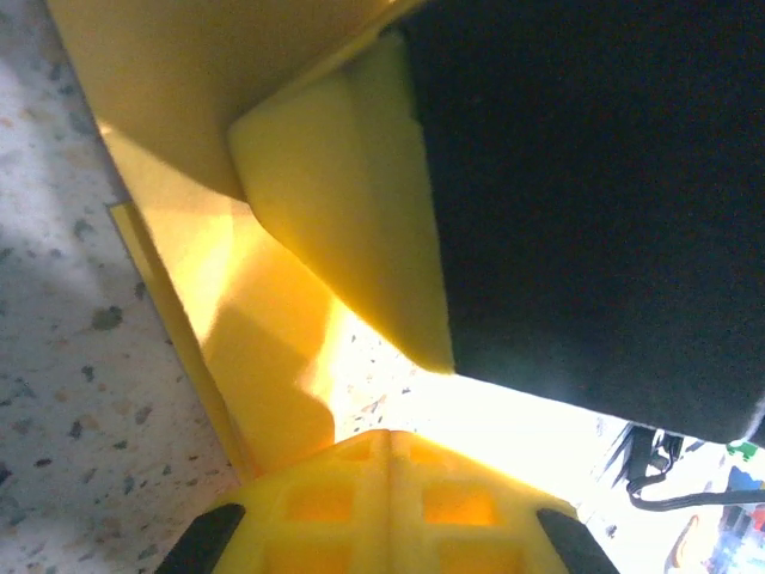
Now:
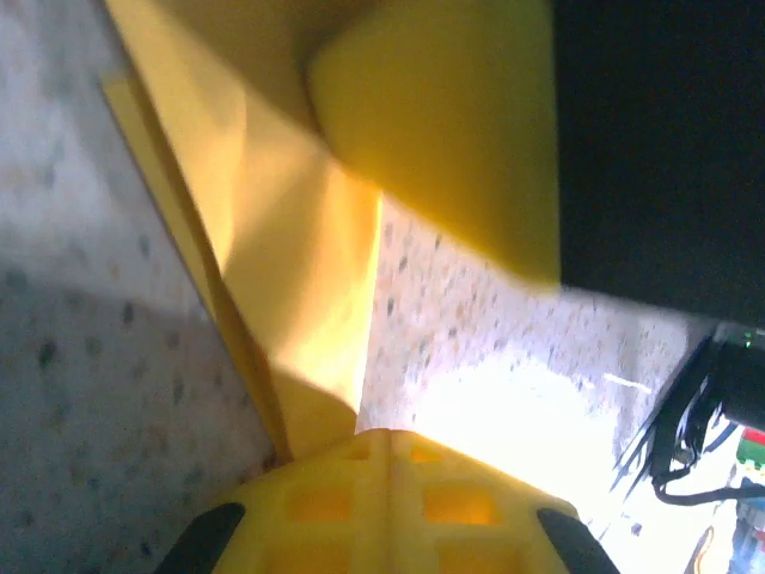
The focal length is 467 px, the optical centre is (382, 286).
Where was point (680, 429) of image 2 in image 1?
[657, 438]
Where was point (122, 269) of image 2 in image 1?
[68, 395]
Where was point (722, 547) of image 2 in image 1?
[706, 534]
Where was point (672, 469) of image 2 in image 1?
[648, 474]
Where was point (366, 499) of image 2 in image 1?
on the gripper
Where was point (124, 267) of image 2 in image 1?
[70, 392]
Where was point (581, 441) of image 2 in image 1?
[550, 461]
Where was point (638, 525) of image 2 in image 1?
[613, 526]
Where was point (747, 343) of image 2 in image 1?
hidden
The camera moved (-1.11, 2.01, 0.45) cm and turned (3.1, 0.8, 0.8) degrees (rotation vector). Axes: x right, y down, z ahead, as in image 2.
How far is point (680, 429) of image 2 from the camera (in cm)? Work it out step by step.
In image 1: (657, 438)
Lens distortion: small
Corrected for the turn = (657, 438) rotated by (-3.1, -0.8, -0.8) degrees = (656, 461)
Disparity in y = 461 − 429 = 32 px
Pixels from centre = 461 − 286 = 175 px
Depth = (focal length × move down − pixels from centre × move ahead) ÷ disparity = (467 × 2.01 − 175 × 0.45) ÷ 32 = (938.67 − 78.75) ÷ 32 = 859.92 ÷ 32 = 26.9 cm
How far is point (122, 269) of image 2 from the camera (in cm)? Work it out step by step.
In image 1: (68, 395)
Lens distortion: small
Corrected for the turn = (68, 395) rotated by (-3.1, -0.8, -0.8) degrees = (56, 428)
Disparity in y = 428 − 269 = 159 px
Pixels from centre = 428 − 286 = 142 px
Depth = (focal length × move down − pixels from centre × move ahead) ÷ disparity = (467 × 2.01 − 142 × 0.45) ÷ 159 = (938.67 − 63.9) ÷ 159 = 874.77 ÷ 159 = 5.5 cm
